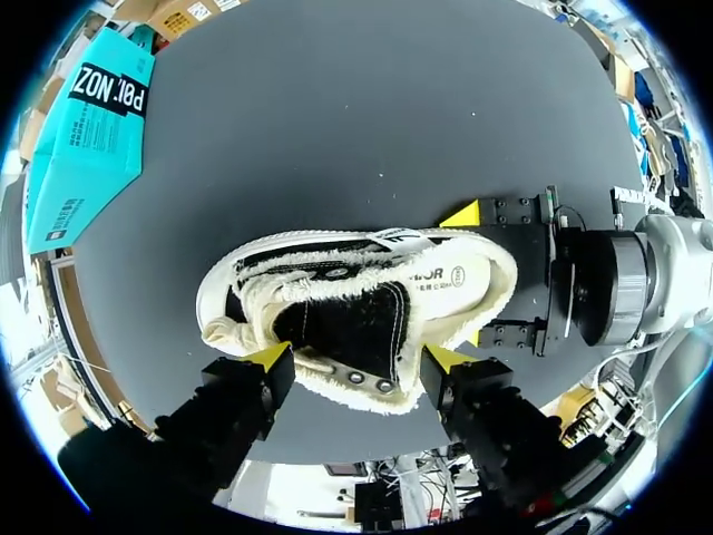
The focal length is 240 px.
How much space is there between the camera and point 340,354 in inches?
4.85

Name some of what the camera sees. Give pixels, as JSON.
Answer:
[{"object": "tongue", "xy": [357, 336]}]

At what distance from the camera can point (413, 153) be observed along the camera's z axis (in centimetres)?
18.3

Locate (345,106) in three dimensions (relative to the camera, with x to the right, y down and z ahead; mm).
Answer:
(-11, -137, 176)

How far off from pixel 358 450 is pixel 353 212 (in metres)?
0.302

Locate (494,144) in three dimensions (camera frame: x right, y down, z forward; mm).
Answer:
(130, -112, 179)

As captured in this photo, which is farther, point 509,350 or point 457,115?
point 509,350

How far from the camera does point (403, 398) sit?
112mm

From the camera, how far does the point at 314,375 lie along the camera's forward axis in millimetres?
121

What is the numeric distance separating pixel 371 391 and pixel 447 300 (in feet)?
0.329

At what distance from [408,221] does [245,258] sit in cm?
13.1

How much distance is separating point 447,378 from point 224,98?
290 millimetres

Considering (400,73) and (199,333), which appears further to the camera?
(199,333)

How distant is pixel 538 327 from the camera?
0.458 feet

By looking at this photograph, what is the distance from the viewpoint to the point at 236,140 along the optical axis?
18.1 centimetres

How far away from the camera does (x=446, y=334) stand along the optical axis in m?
0.157

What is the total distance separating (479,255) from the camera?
0.556 ft

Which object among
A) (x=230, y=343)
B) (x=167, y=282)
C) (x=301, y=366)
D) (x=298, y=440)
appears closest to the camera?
(x=301, y=366)
